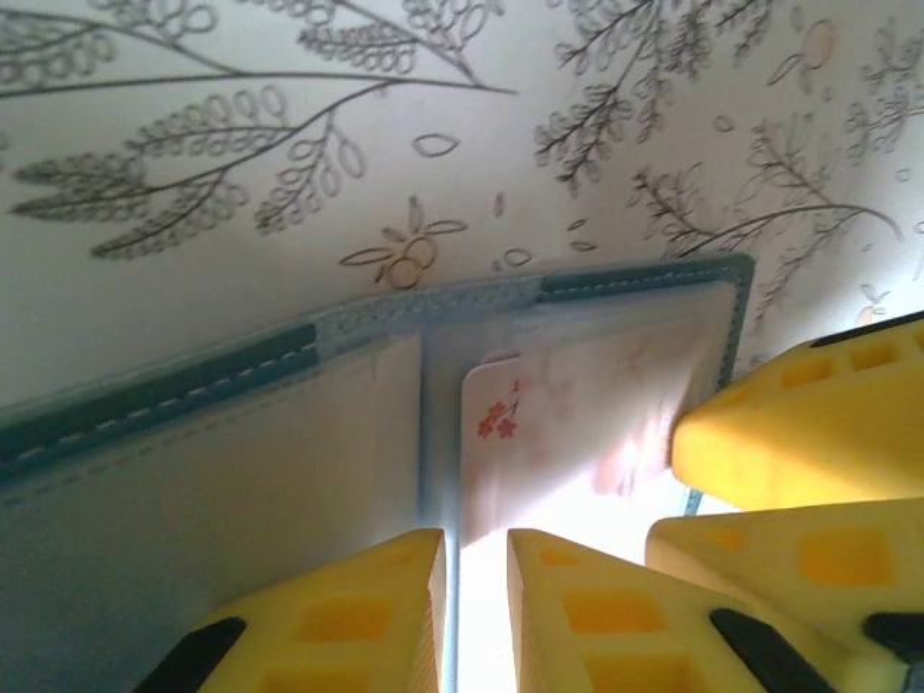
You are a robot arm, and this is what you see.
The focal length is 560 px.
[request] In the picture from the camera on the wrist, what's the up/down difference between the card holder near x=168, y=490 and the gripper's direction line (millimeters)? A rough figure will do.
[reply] up: 23
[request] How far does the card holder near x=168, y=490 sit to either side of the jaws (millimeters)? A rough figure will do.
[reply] left: 41
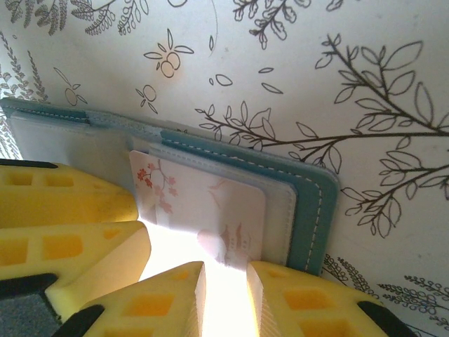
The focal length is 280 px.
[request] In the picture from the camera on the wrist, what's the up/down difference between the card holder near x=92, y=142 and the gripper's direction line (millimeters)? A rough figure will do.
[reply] up: 34
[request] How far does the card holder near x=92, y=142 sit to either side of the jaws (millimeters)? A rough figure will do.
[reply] left: 56
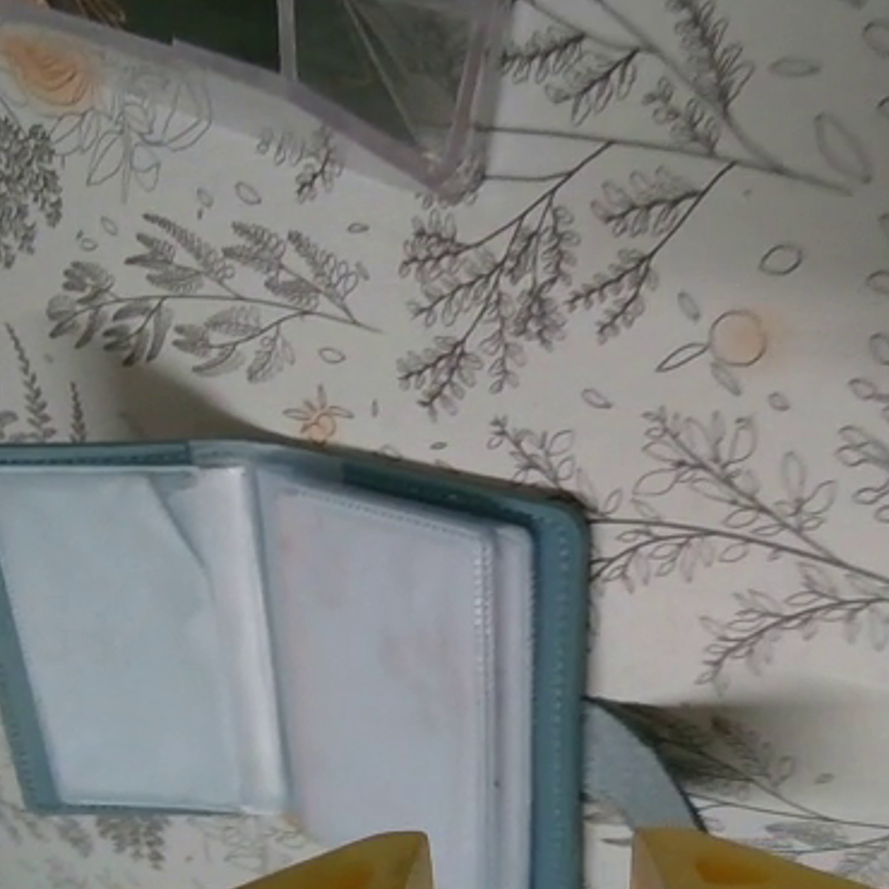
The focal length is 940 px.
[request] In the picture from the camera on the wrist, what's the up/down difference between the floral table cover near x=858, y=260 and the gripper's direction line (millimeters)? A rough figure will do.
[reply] up: 48
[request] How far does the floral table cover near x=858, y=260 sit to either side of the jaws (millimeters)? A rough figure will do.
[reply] right: 48
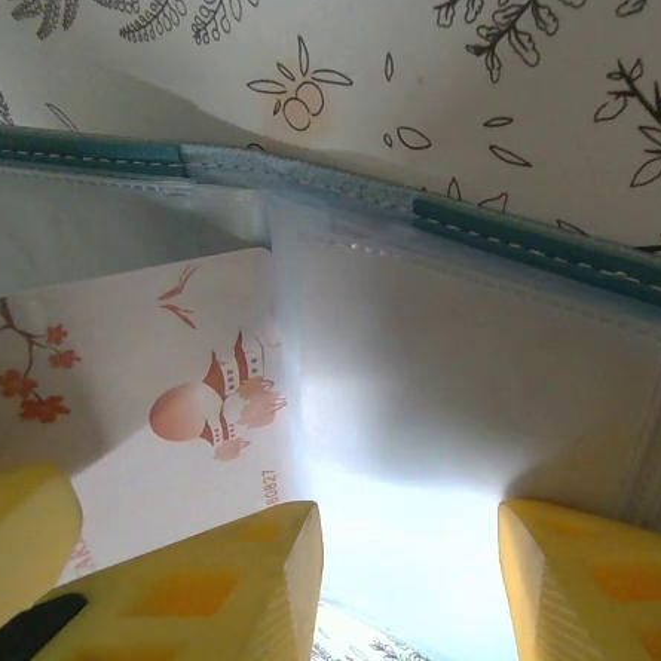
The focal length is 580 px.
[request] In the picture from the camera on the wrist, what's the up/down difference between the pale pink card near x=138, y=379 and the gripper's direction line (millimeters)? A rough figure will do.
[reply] up: 22
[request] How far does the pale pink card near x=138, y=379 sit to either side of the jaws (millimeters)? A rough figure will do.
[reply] left: 44
